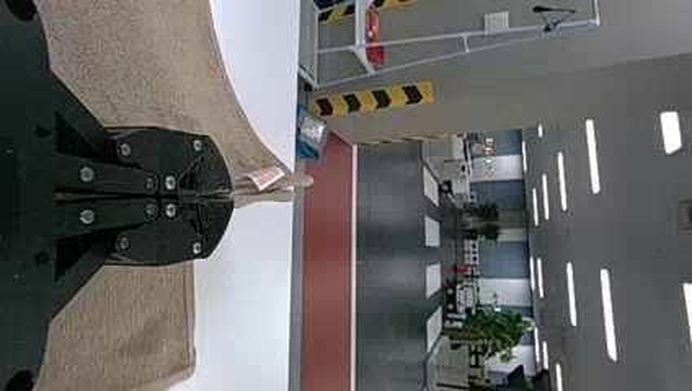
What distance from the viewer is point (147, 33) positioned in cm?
28.9

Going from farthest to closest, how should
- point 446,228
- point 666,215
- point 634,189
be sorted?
point 446,228 > point 634,189 > point 666,215

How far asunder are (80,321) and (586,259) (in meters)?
7.487

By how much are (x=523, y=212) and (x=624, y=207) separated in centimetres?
942.7

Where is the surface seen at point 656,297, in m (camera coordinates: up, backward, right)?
(-1.093, -3.709, 3.226)

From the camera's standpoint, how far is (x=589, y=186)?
584.1 centimetres

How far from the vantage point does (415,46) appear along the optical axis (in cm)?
210.8

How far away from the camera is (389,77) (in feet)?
6.959

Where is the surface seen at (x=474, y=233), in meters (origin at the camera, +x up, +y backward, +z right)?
(-1.568, -13.919, 4.828)

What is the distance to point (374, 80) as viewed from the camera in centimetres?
215.1

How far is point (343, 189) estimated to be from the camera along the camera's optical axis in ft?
9.737

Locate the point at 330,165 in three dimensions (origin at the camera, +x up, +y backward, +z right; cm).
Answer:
(22.2, -274.6, -16.1)

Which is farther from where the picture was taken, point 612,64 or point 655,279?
point 655,279

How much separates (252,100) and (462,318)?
921.5 centimetres

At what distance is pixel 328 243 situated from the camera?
105.90 inches

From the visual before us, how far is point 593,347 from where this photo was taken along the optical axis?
597.9 centimetres

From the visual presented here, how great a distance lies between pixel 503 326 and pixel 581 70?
8087mm

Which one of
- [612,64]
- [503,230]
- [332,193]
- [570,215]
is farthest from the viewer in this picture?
[503,230]

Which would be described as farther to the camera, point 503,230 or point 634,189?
point 503,230

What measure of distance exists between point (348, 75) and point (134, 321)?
2118 mm

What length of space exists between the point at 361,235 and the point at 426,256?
11.395 ft

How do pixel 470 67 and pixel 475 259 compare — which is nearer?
pixel 470 67

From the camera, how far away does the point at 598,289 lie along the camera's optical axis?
5.680m
